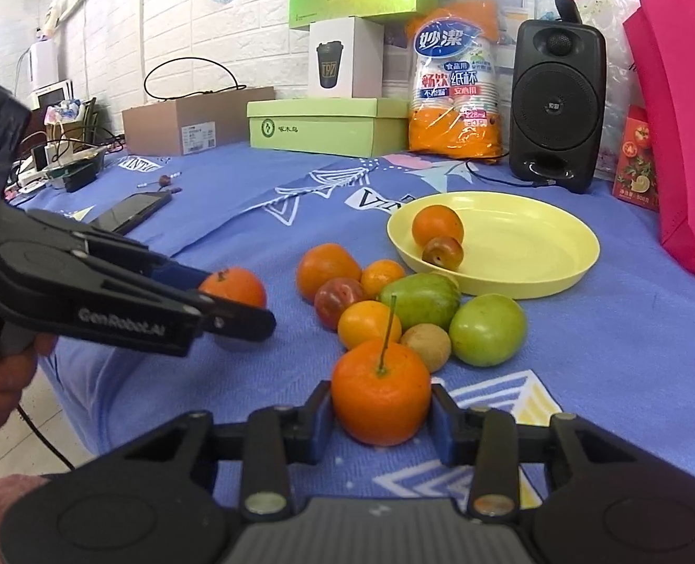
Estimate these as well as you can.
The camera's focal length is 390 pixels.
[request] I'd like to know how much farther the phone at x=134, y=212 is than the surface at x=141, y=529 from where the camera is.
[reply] 40.3 centimetres
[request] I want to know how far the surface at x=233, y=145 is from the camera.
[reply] 77.9 centimetres
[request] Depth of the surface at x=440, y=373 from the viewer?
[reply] 20.6 centimetres
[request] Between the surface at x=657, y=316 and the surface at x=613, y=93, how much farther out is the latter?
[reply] 23.7 centimetres
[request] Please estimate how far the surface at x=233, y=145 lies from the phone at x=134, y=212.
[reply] 38.8 centimetres
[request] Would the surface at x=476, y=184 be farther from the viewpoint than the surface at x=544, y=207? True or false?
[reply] true
